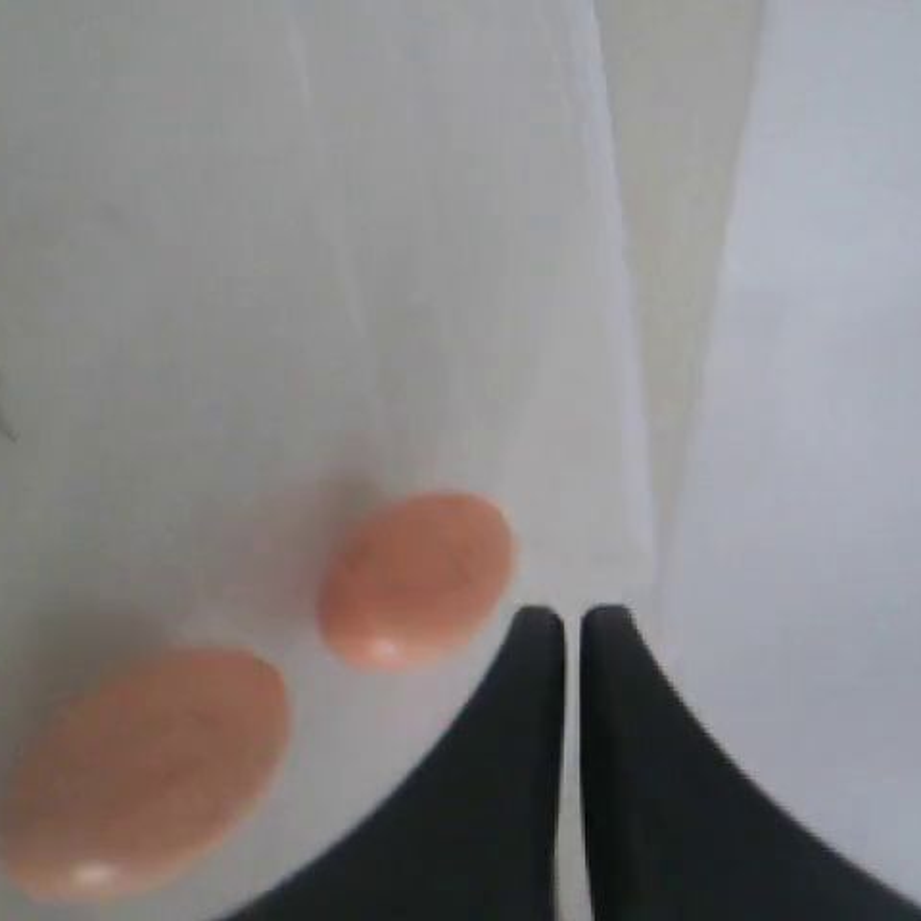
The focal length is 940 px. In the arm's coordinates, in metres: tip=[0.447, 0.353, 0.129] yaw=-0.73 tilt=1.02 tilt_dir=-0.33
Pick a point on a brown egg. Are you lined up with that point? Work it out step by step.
Brown egg: at (144, 772)
Going straight down, the gripper lands at: (34, 561)
Offset right in the picture ~ 0.001 m
Offset up in the picture ~ -0.034 m
Picture right, in the arm's axes = (cos(yaw), sin(yaw)) = (cos(-0.73), sin(-0.73)) = (0.745, -0.667)
Picture up, in the arm's axes = (-sin(yaw), cos(yaw)) = (0.667, 0.745)
Move = offset right * picture right + offset up * picture up = 0.001 * (0.745, -0.667) + (-0.034) * (0.667, 0.745) = (-0.022, -0.026) m
Goal = tip + move = (0.447, 0.353) + (-0.022, -0.026) = (0.425, 0.327) m
Length of the move = sqrt((-0.022)**2 + (-0.026)**2) = 0.034 m
Lined up (within 0.02 m)? 0.034 >= 0.02, so no
